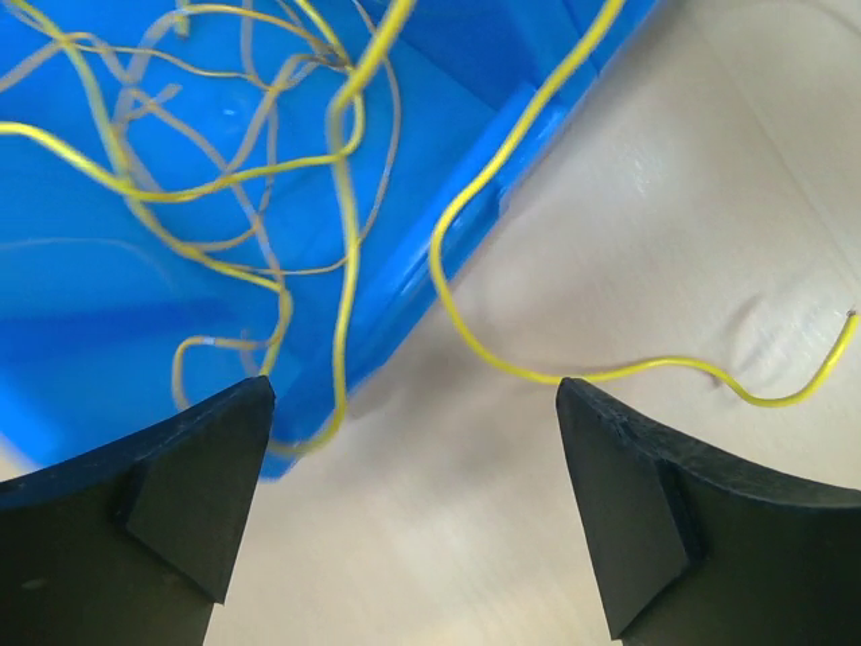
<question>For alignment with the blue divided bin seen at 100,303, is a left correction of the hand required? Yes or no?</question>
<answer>Yes</answer>
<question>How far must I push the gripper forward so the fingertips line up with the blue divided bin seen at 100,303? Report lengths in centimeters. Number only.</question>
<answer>3.7</answer>
